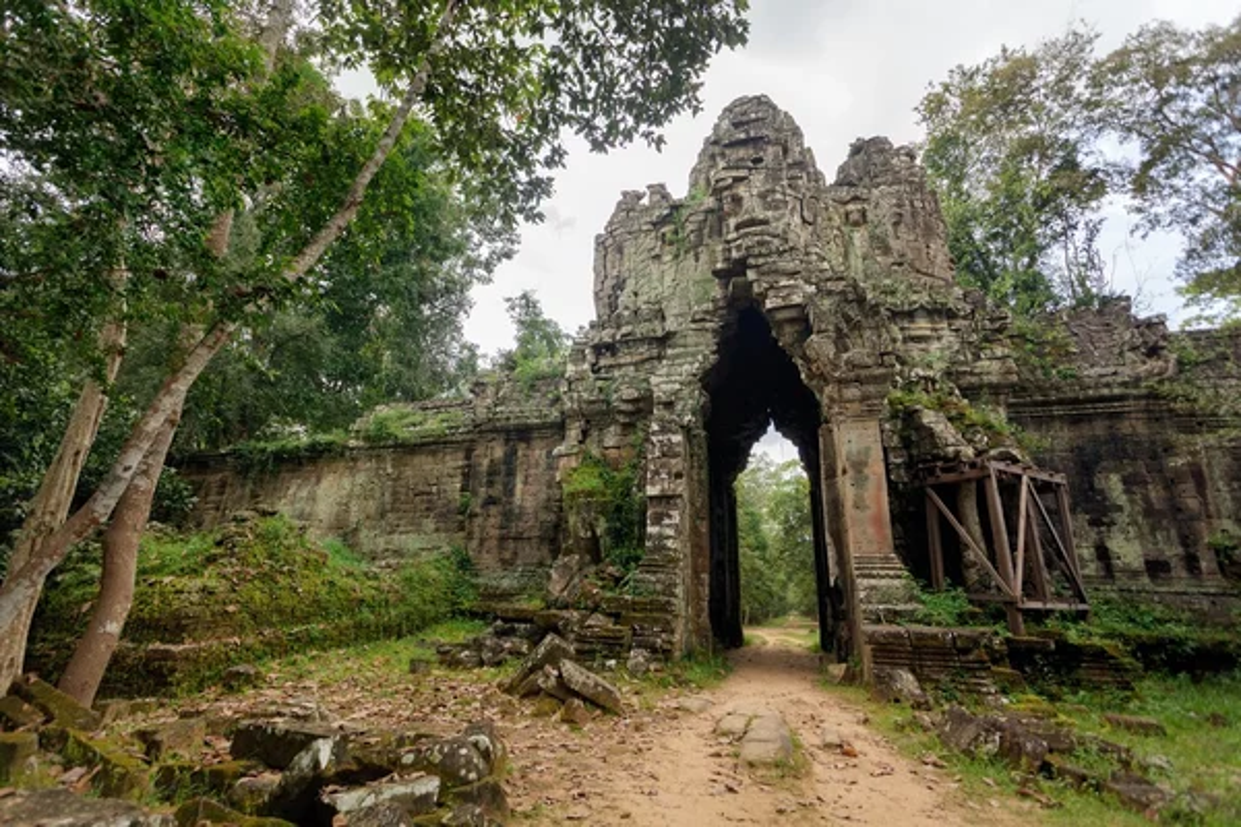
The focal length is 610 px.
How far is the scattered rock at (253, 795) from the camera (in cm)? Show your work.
Opposite edges: (228, 792), (274, 792)
Real size ≈ 25.5 cm
Size in the image = 274 - 228 = 46 px
Depth = focal length * real size / size in the image = 610 * 25.5 / 46 = 338.2 cm
